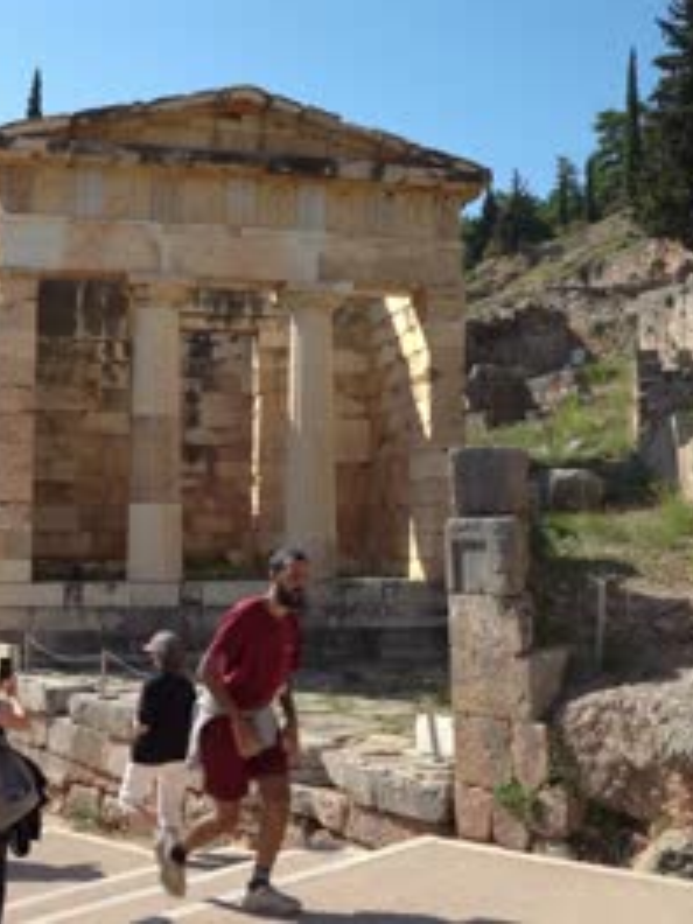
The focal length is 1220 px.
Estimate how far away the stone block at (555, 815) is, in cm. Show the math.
Edges: (558, 785), (558, 839)
Physical size ≈ 30.5 cm
Size in pixels = 839 - 785 = 54 px
Depth = focal length * physical size / size in pixels = 1220 * 30.5 / 54 = 689.1 cm
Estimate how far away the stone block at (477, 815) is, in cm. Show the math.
Edges: (474, 785), (474, 840)
Physical size ≈ 32.7 cm
Size in pixels = 840 - 785 = 55 px
Depth = focal length * physical size / size in pixels = 1220 * 32.7 / 55 = 725.3 cm
